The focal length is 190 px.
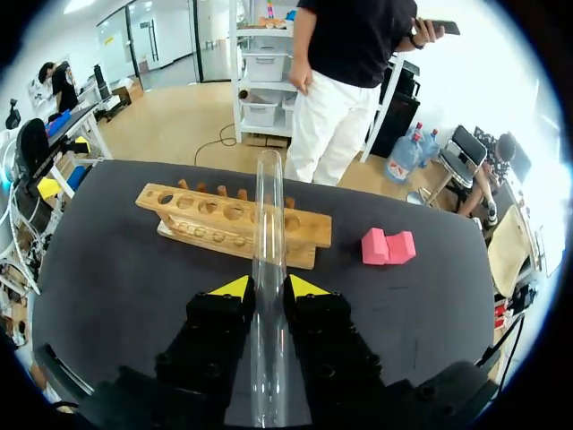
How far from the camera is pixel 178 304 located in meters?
0.207

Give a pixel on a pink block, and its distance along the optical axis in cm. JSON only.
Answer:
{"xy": [383, 247], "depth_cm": 23.6}

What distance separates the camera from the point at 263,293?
0.099 meters

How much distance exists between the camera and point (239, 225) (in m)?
0.189

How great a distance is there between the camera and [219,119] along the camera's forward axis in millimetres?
1864

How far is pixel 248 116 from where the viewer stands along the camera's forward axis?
1.411 meters

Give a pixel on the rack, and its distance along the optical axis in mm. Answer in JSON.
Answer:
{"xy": [228, 225], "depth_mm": 188}

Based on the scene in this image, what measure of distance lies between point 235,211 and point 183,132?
197.9cm

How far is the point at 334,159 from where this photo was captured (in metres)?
0.946

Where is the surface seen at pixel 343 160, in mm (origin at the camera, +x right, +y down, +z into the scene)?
(366, -256, 946)

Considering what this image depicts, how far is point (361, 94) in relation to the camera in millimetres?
612

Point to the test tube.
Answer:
(269, 198)

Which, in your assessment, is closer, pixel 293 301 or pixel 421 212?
pixel 293 301

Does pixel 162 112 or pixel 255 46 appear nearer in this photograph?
pixel 255 46

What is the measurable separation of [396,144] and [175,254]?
1.700 m

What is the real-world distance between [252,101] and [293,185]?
4.171ft

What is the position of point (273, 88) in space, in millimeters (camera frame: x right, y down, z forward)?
(-10, -854, 1149)

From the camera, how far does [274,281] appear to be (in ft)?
0.332

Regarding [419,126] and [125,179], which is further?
[419,126]

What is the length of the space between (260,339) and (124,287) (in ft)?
0.837
